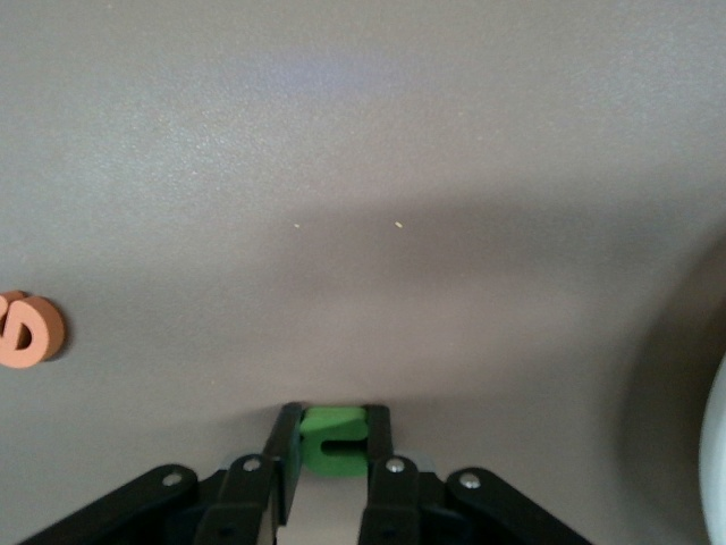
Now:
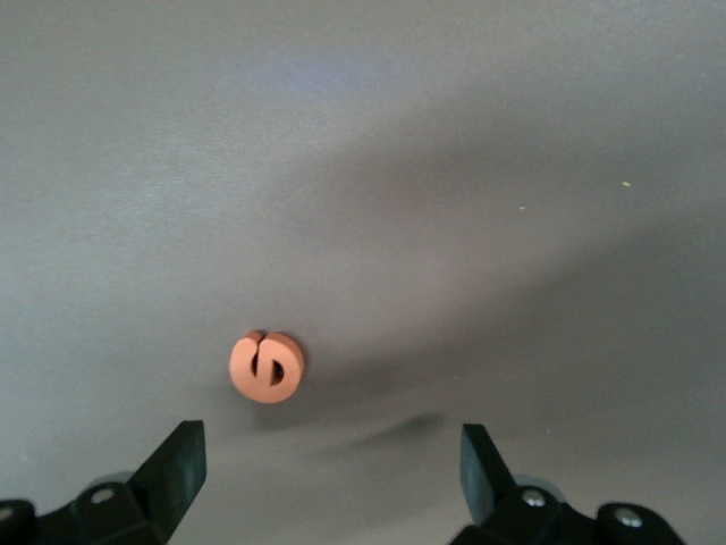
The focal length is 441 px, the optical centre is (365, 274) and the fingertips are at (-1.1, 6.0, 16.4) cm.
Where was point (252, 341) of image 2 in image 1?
[4, 299]
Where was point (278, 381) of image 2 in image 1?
[24, 347]
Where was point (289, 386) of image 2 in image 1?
[35, 354]
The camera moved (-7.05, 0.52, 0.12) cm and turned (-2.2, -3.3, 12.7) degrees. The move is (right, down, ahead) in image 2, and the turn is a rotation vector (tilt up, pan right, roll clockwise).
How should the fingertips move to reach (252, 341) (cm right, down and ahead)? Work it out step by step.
Same point in image 1: (4, 299)
Lens distortion: small
Without the rotation = (4, 299) rotated by (2.2, 3.3, -12.7) degrees = (58, 354)
Shift in x = 58 - 252 = -194 px
Pixels from centre = 58 - 365 = -307 px
Depth = (focal length · move right - pixels from centre · move ahead) / shift = (441 · (-7.05) - (-307) · 0.12) / (-194) = (-3109.05 - (-36.84)) / (-194) = -3072.21 / (-194) = 15.8 cm
Right of the camera = (x - centre x) · depth / focal length = (252 - 365) · 15.8 / 441 = -4.0 cm
Down from the camera = (y - centre y) · depth / focal length = (341 - 274) · 15.8 / 441 = 2.4 cm
From the fingertips = (right, down, depth) - fingertips = (-4.0, 2.4, 15.8) - (-1.1, 6.0, 16.4) = (-2.9, -3.6, -0.6) cm
Between the fingers? no
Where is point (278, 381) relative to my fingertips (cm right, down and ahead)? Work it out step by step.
Same point in image 1: (24, 347)
Lens distortion: small
Without the rotation = (24, 347) rotated by (2.2, 3.3, -12.7) degrees = (86, 394)
Shift in x = 86 - 278 = -192 px
Pixels from centre = 86 - 365 = -279 px
Depth = (focal length · move right - pixels from centre · move ahead) / shift = (441 · (-7.05) - (-279) · 0.12) / (-192) = (-3109.05 - (-33.48)) / (-192) = -3075.57 / (-192) = 16.0 cm
Right of the camera = (x - centre x) · depth / focal length = (278 - 365) · 16.0 / 441 = -3.2 cm
Down from the camera = (y - centre y) · depth / focal length = (381 - 274) · 16.0 / 441 = 3.9 cm
From the fingertips = (right, down, depth) - fingertips = (-3.2, 3.9, 16.0) - (-1.1, 6.0, 16.4) = (-2.1, -2.1, -0.4) cm
Between the fingers? no
